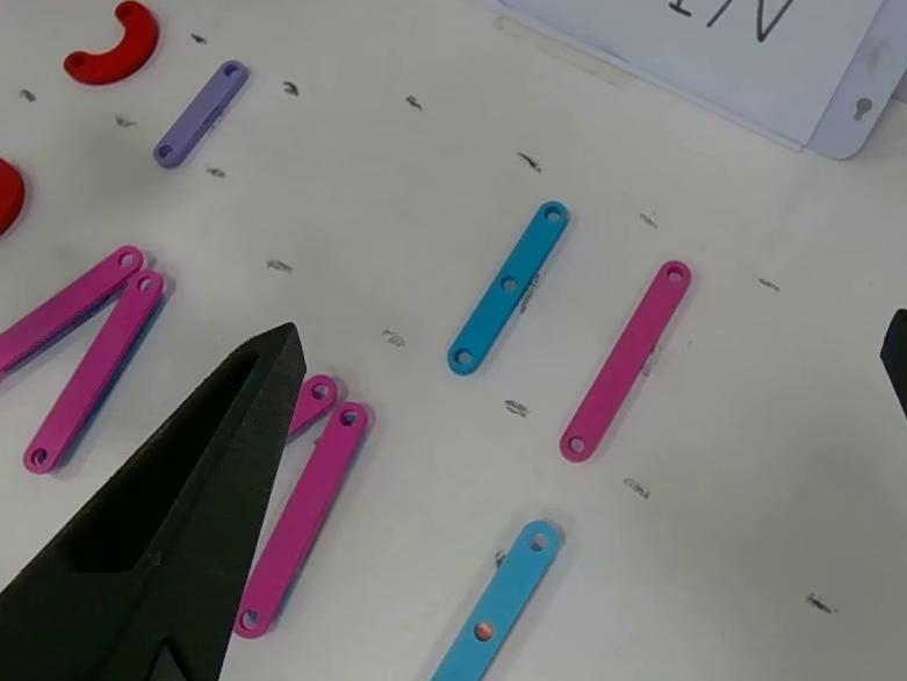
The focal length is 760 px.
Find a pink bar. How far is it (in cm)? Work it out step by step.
Position in the image: (614, 381)
Opposite edges: (569, 460), (682, 263)
Span in pixels = sqrt((682 - 569)^2 + (460 - 263)^2) = 227 px
Physical span ≈ 13.0 cm
Depth = focal length * physical span / span in pixels = 760 * 13.0 / 227 = 43.5 cm
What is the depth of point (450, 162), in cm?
47.0
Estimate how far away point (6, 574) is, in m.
0.404
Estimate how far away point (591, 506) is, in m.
0.392
